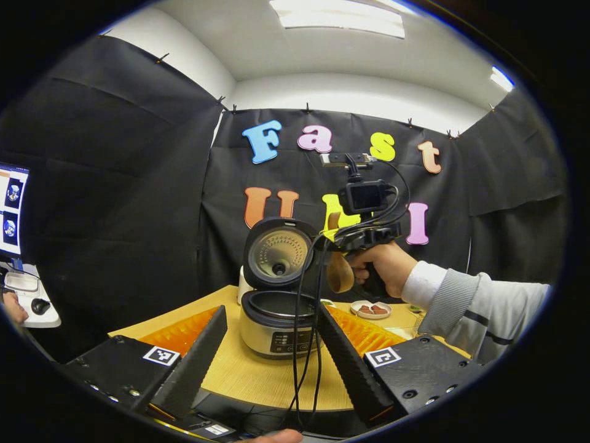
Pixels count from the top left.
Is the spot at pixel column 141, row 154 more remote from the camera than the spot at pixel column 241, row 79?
no

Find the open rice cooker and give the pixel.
column 274, row 320

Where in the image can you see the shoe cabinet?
I'd need a view that shows the shoe cabinet, and this one doesn't.

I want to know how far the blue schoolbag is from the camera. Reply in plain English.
The camera can't see the blue schoolbag from here.

